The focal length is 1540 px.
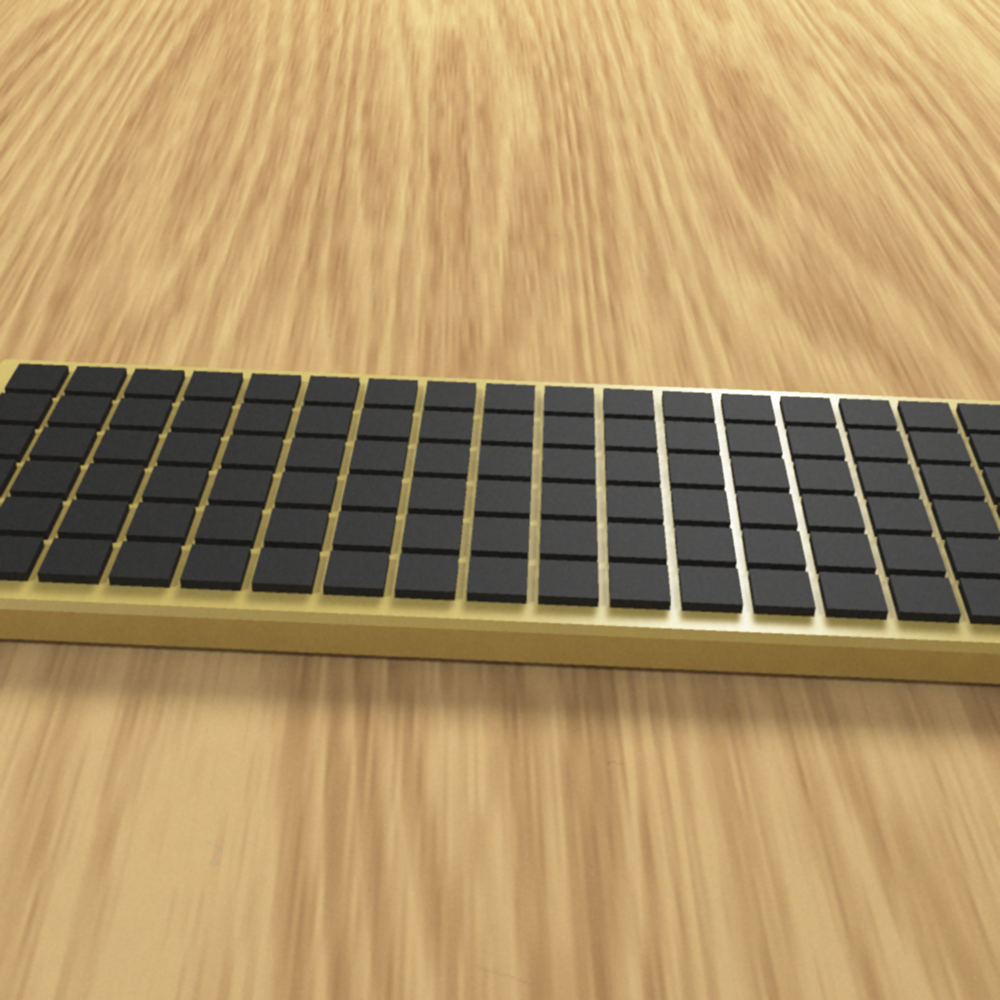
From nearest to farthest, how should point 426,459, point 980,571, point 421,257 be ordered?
point 980,571 → point 426,459 → point 421,257

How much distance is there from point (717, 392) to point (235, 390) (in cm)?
15.6

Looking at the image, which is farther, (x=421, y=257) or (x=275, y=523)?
(x=421, y=257)

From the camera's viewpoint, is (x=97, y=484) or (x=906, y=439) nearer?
(x=97, y=484)

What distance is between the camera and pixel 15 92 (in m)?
0.76

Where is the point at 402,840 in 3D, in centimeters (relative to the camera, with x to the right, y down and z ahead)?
(-2.3, 7.9, 35.5)

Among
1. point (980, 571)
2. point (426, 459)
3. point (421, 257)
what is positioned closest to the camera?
point (980, 571)

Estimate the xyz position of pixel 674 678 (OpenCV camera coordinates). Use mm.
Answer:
(46, 47, 405)

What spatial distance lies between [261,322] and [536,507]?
16.9 centimetres

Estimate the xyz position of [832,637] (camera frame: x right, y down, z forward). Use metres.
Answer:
(0.086, 0.036, 0.399)

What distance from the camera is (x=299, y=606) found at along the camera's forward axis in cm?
40.3

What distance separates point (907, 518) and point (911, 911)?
0.436 feet

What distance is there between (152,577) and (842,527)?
19.2 cm

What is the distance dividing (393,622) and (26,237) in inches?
12.00

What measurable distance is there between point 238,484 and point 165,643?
0.191ft

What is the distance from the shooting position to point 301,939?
1.085 ft

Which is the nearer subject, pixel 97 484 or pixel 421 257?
pixel 97 484

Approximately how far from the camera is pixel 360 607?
0.40 meters

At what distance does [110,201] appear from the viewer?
0.65m

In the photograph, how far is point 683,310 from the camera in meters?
0.58

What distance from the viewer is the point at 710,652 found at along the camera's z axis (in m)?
0.40

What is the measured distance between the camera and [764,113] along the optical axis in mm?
759

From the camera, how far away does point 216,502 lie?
439mm
